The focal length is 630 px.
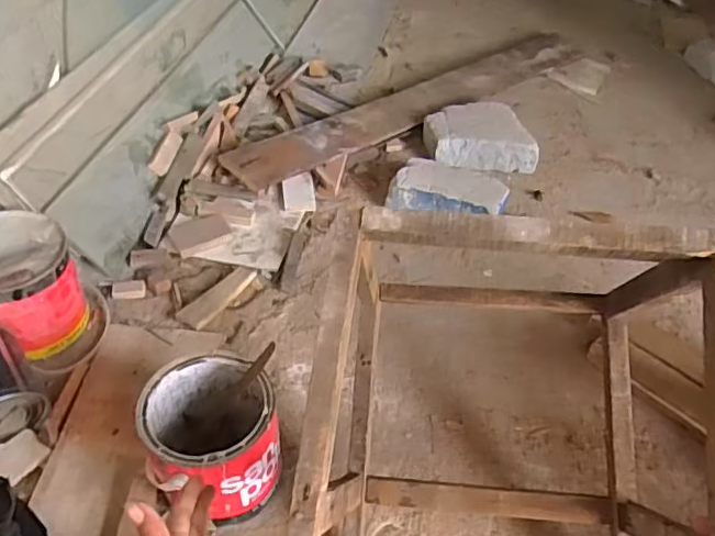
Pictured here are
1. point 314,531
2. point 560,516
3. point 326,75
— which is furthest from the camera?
point 326,75

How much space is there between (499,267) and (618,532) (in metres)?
0.49

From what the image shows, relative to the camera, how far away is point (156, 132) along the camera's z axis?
118.4cm

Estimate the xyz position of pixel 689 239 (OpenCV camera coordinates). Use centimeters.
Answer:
(25.3, -2.1, 48.1)

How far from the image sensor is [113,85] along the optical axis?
1150 mm

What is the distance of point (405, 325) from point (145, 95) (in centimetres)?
66.9

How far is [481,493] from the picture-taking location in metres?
0.73

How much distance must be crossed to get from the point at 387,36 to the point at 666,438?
1.23 metres

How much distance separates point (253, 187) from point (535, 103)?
713 mm

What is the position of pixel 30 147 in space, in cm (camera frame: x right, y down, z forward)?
(-51.1, -18.8, 98.4)

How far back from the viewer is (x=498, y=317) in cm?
102.3

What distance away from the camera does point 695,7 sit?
1907mm

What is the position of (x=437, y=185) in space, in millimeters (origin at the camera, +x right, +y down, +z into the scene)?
(148, -153, 1159)

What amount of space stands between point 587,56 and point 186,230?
1164 mm

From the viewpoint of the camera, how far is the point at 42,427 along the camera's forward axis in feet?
2.69

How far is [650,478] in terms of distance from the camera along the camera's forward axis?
83.9 cm

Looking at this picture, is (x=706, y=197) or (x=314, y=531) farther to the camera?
(x=706, y=197)

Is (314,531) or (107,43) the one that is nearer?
(314,531)

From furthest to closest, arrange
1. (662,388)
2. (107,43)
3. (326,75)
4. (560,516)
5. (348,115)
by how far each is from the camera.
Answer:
(326,75), (348,115), (107,43), (662,388), (560,516)

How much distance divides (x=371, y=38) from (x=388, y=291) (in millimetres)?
1089

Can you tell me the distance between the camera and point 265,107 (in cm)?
140.9

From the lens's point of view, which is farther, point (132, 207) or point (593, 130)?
point (593, 130)

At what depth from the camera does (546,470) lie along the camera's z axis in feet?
2.75
